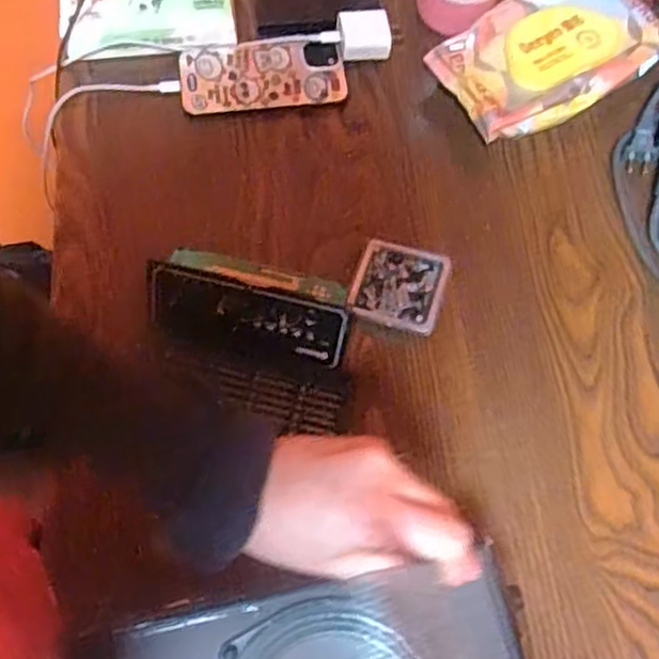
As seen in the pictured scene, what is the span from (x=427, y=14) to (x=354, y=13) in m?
0.067

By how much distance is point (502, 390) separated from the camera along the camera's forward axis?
53.4 cm

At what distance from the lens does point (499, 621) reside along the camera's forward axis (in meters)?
0.386

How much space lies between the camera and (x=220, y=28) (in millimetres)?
601

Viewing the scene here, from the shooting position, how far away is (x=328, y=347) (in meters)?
0.521

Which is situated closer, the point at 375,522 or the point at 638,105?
the point at 375,522

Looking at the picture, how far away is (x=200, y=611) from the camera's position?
0.396 metres

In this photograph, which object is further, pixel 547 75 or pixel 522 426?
pixel 547 75

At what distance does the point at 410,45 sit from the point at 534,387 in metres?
0.312

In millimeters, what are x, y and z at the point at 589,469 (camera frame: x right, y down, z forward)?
(184, 100, 519)

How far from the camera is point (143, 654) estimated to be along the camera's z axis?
1.272 ft

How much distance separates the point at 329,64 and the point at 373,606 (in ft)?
1.415

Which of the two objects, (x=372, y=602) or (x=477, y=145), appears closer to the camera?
(x=372, y=602)

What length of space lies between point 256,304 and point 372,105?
0.721ft

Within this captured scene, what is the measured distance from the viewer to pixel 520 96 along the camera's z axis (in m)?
0.583

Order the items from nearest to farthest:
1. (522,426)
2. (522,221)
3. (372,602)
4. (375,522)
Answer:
(375,522) → (372,602) → (522,426) → (522,221)

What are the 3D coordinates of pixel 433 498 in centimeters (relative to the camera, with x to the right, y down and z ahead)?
(4.2, 6.9, 29.5)

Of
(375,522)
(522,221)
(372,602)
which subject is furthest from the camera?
(522,221)

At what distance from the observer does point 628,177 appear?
594mm

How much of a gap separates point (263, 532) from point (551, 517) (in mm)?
277

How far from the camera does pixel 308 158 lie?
1.950 feet

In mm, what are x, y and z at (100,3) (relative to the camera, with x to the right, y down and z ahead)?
(-187, -267, 590)

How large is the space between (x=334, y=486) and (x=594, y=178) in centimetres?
41.9
